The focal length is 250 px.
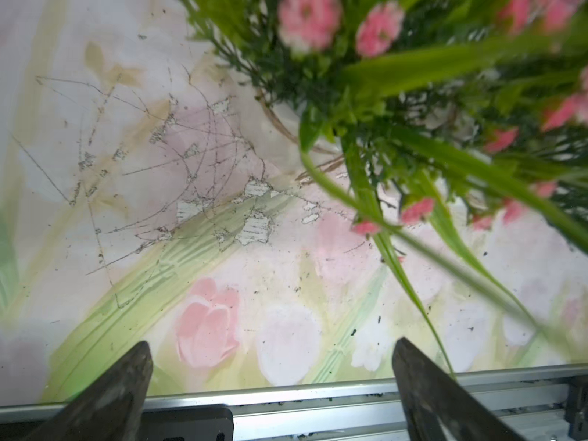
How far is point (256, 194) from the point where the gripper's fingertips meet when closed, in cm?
11.7

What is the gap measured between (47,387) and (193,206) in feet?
0.50

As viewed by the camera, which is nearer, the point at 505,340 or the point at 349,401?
the point at 349,401

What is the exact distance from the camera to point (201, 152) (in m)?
0.17

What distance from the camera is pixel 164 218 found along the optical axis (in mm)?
170

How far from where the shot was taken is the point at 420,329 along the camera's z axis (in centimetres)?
25.2

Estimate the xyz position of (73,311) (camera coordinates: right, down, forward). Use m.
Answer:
(-0.151, 0.058, 0.158)

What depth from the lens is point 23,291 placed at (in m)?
0.15

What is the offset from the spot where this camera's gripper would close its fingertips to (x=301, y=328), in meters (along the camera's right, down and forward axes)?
(0.013, 0.037, 0.116)

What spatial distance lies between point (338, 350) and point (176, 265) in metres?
0.15

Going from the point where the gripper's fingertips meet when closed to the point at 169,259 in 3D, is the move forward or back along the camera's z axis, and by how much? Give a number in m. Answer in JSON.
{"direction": "forward", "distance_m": 0.078}

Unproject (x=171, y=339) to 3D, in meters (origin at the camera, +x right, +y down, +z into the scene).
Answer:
(-0.093, 0.083, 0.180)

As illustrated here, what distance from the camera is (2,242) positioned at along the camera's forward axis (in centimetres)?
14.1

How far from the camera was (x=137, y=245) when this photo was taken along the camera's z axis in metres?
0.17

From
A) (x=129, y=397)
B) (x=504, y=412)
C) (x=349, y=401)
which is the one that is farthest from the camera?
(x=504, y=412)

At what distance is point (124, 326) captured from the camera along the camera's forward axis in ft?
0.55

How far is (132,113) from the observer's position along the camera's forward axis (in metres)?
0.16

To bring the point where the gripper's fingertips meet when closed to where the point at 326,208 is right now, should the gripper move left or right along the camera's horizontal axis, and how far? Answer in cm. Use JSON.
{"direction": "right", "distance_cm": 3.4}

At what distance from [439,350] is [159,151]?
0.31 m

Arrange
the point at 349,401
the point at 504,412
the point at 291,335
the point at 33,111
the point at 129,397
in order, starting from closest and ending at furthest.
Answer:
the point at 129,397
the point at 33,111
the point at 291,335
the point at 349,401
the point at 504,412

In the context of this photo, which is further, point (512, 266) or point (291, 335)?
point (512, 266)

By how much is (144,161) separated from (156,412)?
0.574ft

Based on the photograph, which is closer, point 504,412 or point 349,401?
point 349,401

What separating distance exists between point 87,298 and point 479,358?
36.8 centimetres

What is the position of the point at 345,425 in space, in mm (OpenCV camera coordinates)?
(46, 174, 234)

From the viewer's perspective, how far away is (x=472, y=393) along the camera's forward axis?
0.28 meters

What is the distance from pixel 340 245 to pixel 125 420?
0.17m
